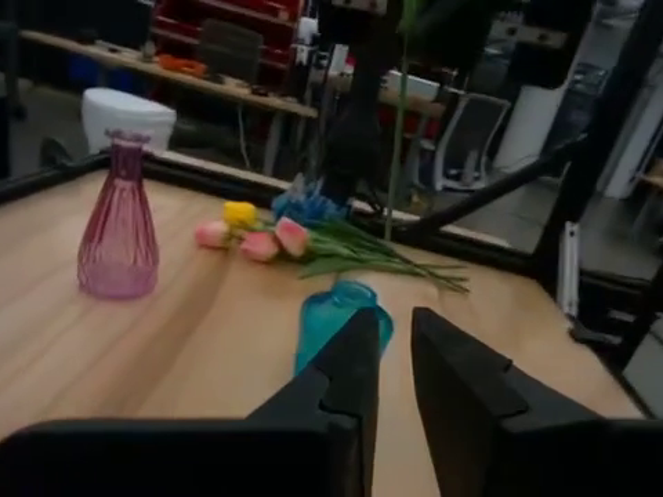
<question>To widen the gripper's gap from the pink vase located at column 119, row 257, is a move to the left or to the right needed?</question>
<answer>right</answer>
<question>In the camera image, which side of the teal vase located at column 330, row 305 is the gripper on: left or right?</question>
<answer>right</answer>
